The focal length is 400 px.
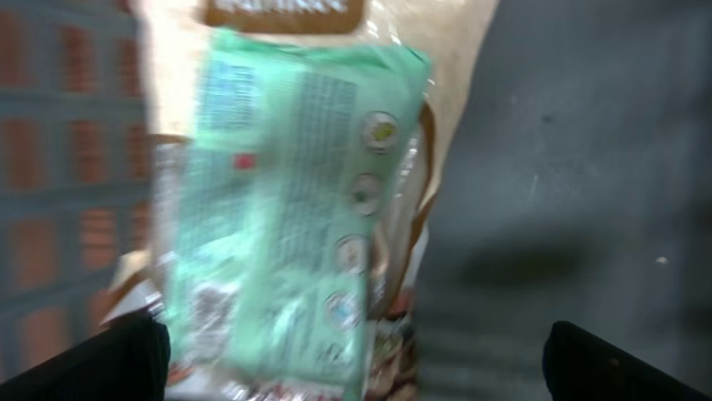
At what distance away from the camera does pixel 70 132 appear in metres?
0.154

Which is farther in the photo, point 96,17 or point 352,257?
point 96,17

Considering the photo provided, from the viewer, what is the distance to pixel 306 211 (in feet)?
0.421

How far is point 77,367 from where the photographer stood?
0.224 ft

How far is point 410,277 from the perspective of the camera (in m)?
0.157

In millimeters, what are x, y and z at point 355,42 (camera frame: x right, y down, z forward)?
(0, -55, 136)

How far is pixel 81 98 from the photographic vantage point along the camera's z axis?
156 mm

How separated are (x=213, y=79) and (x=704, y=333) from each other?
7.37 inches

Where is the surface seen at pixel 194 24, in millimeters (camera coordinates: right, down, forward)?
(-63, -68, 152)

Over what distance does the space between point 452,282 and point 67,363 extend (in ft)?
0.437

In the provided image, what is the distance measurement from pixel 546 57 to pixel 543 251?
0.072m

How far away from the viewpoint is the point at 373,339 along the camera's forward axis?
0.467ft

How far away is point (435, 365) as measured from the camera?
17.3 cm

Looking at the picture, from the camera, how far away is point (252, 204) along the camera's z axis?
131 mm

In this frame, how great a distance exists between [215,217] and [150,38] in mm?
87

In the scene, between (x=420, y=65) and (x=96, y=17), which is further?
(x=96, y=17)

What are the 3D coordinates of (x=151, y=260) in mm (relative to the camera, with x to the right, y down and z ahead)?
(-87, 25, 167)

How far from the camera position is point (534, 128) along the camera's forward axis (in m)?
0.146

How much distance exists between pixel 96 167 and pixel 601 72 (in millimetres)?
198

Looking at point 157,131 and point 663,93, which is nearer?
point 663,93

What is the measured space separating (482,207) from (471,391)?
80 millimetres
